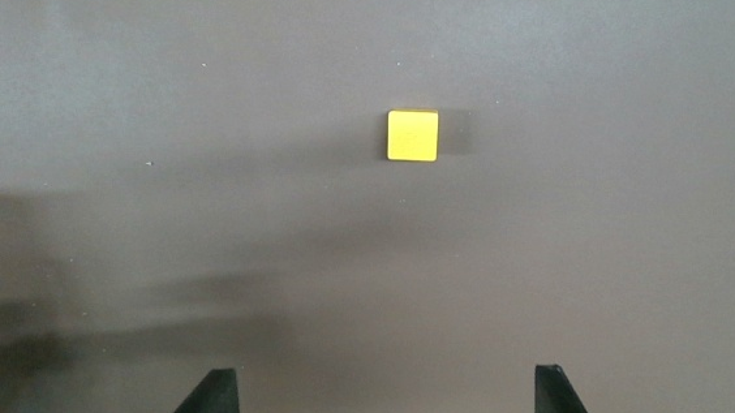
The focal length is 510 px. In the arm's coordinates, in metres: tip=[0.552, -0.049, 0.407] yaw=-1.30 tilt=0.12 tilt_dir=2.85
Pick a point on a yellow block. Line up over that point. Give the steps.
Yellow block: pixel (412, 127)
Going straight down, the gripper lands at: (429, 165)
Offset right in the image ≈ -0.016 m
Offset up in the image ≈ 0.047 m
Image right, in the arm's axes = (cos(yaw), sin(yaw)) = (cos(-1.30), sin(-1.30)) = (0.267, -0.964)
Image up, in the arm's axes = (-sin(yaw), cos(yaw)) = (0.964, 0.267)
Move = offset right × image right + offset up × image up = -0.016 × (0.267, -0.964) + 0.047 × (0.964, 0.267) = (0.041, 0.028) m
Goal = tip + move = (0.552, -0.049) + (0.041, 0.028) = (0.593, -0.021) m
Distance to move = √(0.041² + 0.028²) = 0.050 m
Lined up before the move (within 0.02 m)? 0.050 ≥ 0.02, so no
